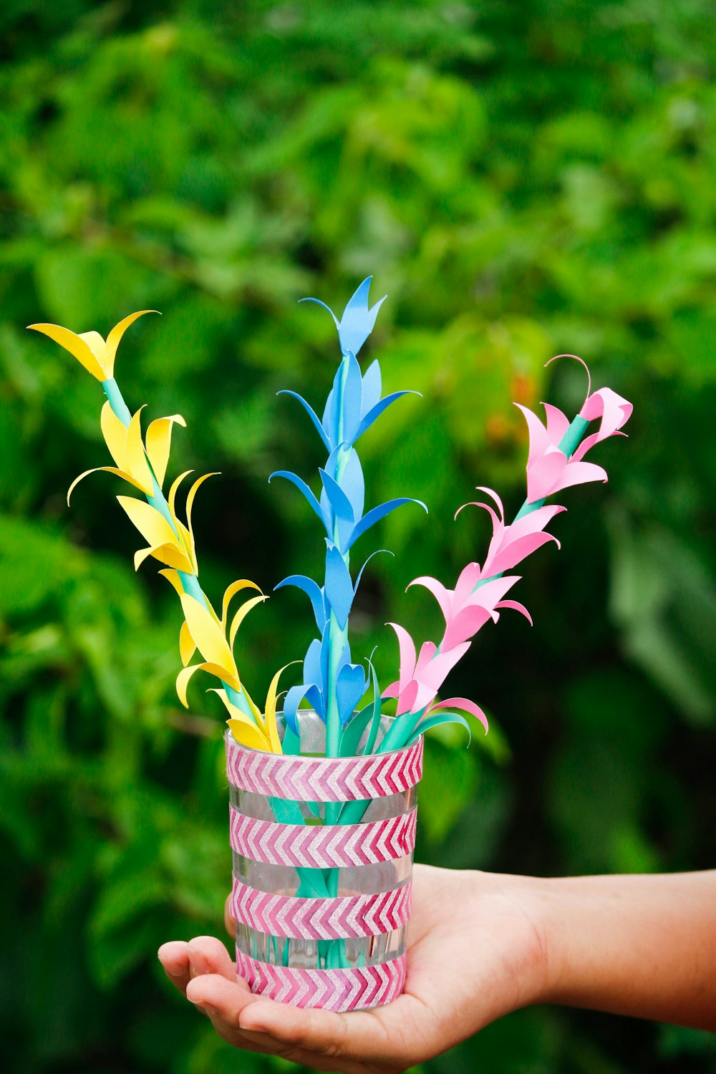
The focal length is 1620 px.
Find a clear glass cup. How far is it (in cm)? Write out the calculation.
Pixel: (321, 878)
Edges: (315, 713), (326, 969)
Span in the image = sqrt((326 - 315)^2 + (969 - 713)^2) = 256 px
Actual span ≈ 9.1 cm
Distance from the camera = focal length * actual span / span in the image = 1620 * 9.1 / 256 = 57.6 cm
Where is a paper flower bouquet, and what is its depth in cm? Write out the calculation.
Pixel: (337, 702)
Edges: (321, 1003), (364, 283)
Span in the image = sqrt((364 - 321)^2 + (1003 - 283)^2) = 721 px
Actual span ≈ 25.5 cm
Distance from the camera = focal length * actual span / span in the image = 1620 * 25.5 / 721 = 57.3 cm
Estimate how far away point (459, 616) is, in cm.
56.8
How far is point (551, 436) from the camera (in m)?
0.581
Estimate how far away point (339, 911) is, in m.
0.564
